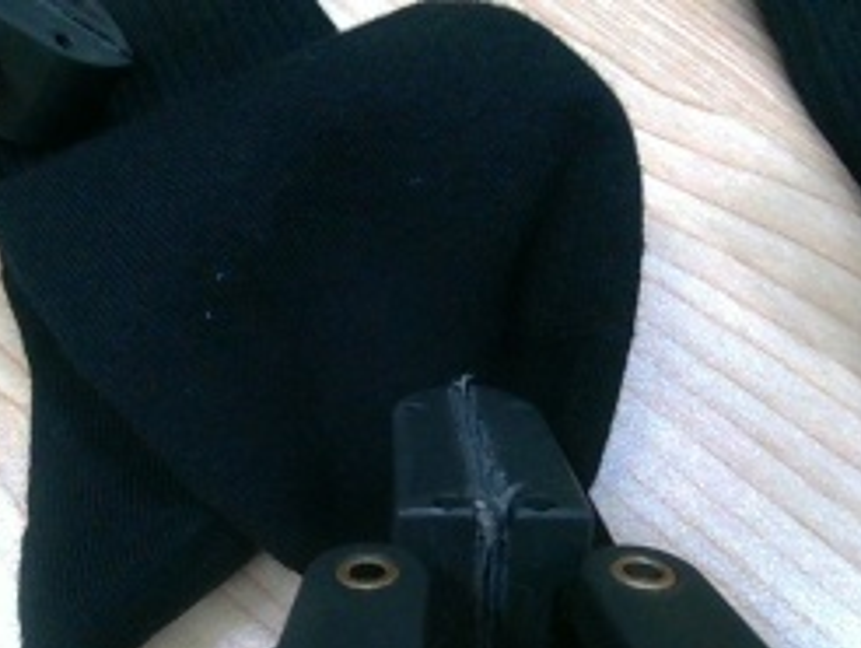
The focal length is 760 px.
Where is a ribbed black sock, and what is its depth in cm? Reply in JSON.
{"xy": [337, 236], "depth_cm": 11.6}
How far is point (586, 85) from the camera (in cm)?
9.9
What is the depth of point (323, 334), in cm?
9.9
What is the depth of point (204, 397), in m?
0.10
